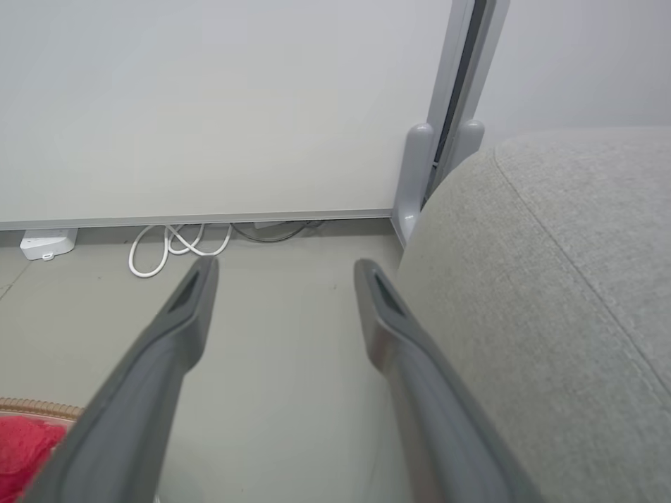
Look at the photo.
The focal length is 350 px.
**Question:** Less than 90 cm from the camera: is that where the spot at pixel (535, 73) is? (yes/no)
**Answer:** Yes.

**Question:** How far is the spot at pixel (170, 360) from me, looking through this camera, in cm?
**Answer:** ~6.9 cm.

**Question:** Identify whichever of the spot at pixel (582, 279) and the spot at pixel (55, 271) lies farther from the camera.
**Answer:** The spot at pixel (55, 271).

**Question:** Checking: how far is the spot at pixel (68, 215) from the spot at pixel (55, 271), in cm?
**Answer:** ~11.7 cm.

